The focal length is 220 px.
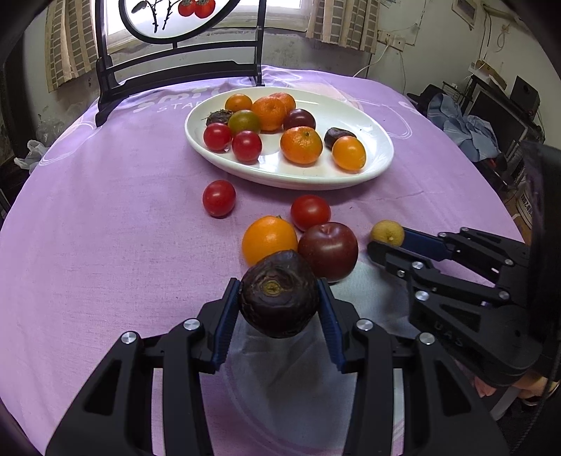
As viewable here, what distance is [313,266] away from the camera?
135 mm

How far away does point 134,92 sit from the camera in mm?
318

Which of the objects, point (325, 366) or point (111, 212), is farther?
point (111, 212)

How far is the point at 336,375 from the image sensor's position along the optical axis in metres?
0.11

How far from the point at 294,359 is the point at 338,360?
2.49 inches

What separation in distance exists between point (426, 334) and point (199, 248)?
0.509 feet

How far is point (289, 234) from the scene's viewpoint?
135mm

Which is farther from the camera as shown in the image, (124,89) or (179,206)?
(124,89)

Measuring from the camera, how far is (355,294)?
0.15m

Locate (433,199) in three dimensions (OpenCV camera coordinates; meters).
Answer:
(0.200, -0.041, 0.223)

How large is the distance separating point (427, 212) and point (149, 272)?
0.941 ft

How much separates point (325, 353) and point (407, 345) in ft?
0.23

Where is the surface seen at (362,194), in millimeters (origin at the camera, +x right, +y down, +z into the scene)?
(88, -38, 210)

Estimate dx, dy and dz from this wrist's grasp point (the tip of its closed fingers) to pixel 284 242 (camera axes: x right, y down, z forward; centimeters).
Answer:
(0.5, -2.8, 0.1)

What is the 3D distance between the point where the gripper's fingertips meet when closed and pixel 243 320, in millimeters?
32

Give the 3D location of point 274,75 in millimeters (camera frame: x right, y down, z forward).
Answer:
(-8, -372, 421)

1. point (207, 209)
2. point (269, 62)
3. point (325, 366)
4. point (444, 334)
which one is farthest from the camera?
point (269, 62)

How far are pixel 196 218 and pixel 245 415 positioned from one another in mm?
153

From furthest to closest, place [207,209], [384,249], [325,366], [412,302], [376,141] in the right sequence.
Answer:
[376,141]
[207,209]
[384,249]
[325,366]
[412,302]

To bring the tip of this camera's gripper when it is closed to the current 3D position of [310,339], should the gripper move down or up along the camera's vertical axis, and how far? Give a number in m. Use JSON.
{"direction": "down", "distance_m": 0.036}

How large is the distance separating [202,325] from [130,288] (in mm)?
99

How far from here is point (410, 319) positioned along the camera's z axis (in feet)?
0.29

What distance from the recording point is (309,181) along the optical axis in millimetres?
161

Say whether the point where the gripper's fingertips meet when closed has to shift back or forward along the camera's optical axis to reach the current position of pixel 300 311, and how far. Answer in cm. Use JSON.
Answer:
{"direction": "back", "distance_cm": 3.3}

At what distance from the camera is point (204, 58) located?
0.72 metres

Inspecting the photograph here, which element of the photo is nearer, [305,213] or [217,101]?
[305,213]

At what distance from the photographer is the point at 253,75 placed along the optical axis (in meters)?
0.36
